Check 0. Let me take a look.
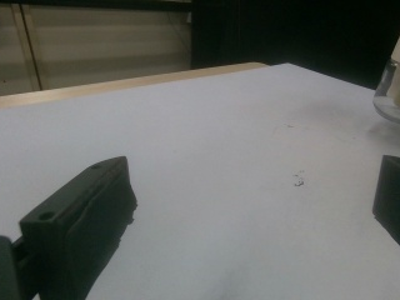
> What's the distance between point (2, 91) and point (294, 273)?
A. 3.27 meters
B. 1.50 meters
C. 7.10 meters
B.
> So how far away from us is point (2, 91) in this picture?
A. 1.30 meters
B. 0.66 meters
A.
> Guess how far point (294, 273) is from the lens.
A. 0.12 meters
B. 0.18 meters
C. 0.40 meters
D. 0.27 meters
B.
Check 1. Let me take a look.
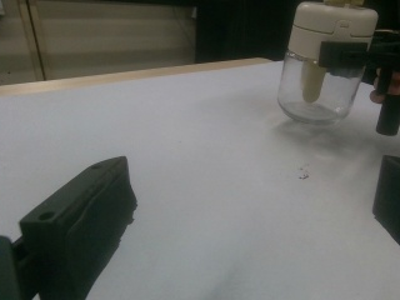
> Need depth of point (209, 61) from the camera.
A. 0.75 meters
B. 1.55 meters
B.
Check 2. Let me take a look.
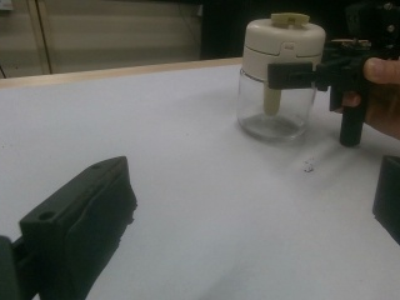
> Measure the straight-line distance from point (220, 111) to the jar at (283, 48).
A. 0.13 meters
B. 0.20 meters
A.
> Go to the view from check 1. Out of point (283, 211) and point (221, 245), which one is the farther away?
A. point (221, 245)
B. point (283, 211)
B.
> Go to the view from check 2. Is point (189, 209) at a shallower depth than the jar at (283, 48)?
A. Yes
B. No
A.
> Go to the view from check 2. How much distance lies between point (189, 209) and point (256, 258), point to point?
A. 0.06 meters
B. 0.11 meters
A.
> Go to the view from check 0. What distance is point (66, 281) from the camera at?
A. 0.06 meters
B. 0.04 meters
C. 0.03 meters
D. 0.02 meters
A.
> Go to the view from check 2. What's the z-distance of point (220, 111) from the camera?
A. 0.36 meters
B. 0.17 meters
A.
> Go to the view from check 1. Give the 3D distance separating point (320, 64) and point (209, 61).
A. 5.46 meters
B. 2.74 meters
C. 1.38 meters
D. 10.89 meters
C.
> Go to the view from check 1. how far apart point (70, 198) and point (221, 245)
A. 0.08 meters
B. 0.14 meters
B.
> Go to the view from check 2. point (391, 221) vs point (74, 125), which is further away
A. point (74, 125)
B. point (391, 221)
A.
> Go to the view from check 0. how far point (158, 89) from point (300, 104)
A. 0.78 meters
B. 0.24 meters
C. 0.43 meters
B.
